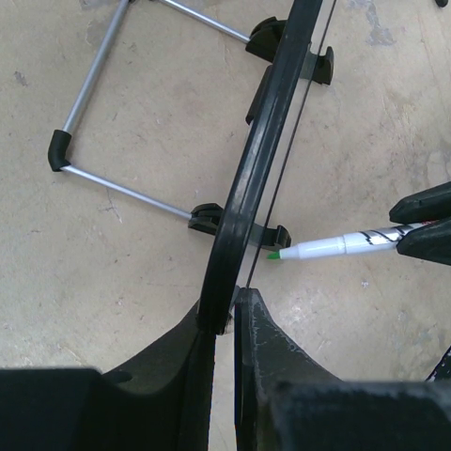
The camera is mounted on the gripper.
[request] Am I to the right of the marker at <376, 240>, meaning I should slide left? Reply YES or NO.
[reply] NO.
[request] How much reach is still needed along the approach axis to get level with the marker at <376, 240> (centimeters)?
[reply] 3.2cm.
